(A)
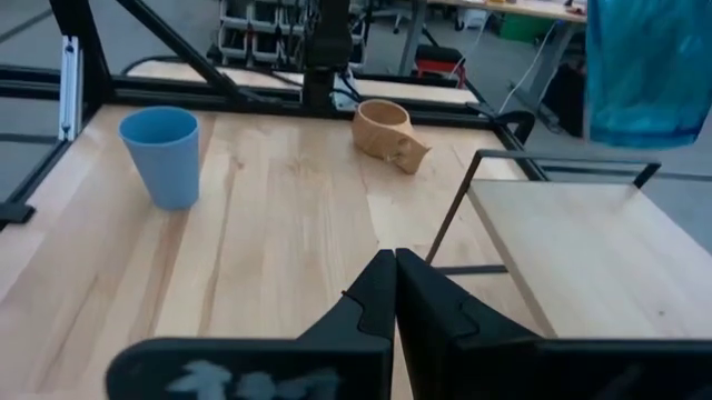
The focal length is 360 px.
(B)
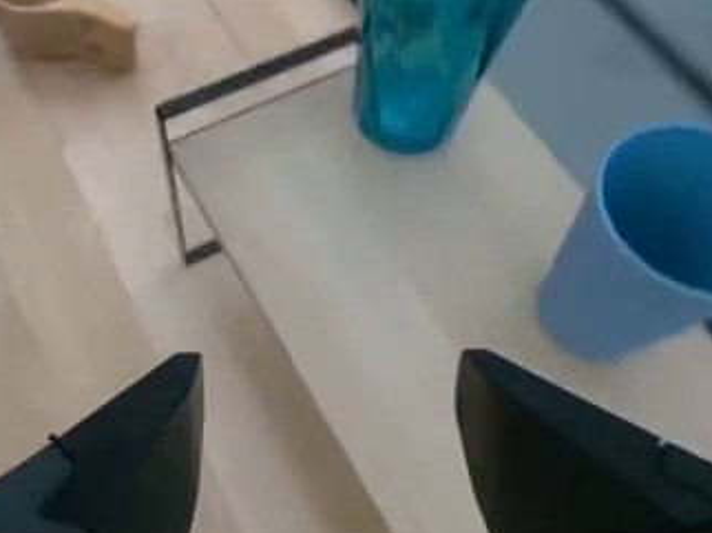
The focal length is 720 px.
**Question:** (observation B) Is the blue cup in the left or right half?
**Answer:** right

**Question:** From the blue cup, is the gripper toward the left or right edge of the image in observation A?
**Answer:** right

